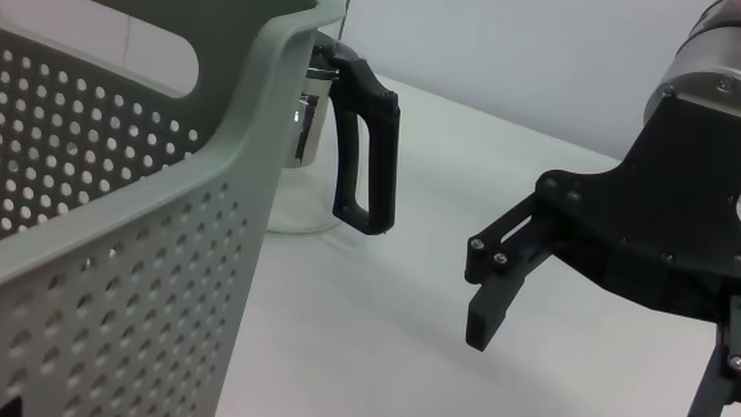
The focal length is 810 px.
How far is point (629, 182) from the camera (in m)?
0.353
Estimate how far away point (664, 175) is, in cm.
35.3
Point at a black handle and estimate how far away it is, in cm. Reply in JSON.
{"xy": [357, 94], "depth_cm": 49.2}
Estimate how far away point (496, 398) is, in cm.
42.4
